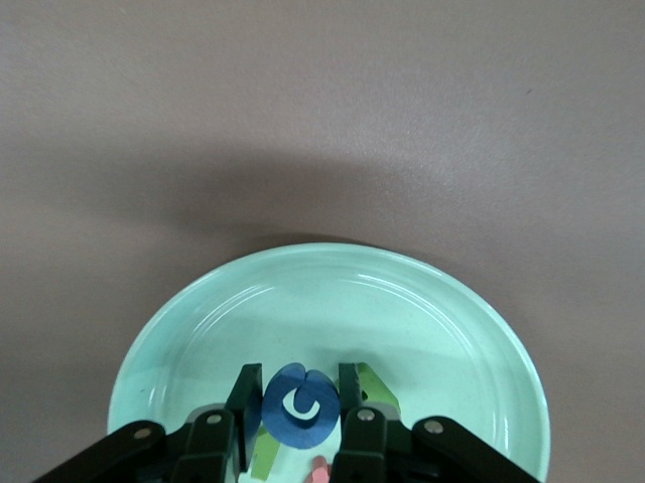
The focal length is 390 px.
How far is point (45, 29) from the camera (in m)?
0.17
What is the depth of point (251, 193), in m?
0.18
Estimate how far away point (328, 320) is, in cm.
18.8
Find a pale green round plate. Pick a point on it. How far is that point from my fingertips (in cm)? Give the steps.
Where the fingertips would meet: at (299, 384), depth ≈ 16.4 cm
Pale green round plate: at (318, 306), depth ≈ 18.6 cm
Forward = object depth - fingertip depth = 18.6 - 16.4 = 2.2 cm
Right of the fingertips ≈ 0.8 cm
Down from the fingertips ≈ -3.0 cm
Distance = sqrt(forward^2 + right^2 + down^2) = sqrt(2.2^2 + 0.8^2 + (-3.0)^2) = 3.8 cm
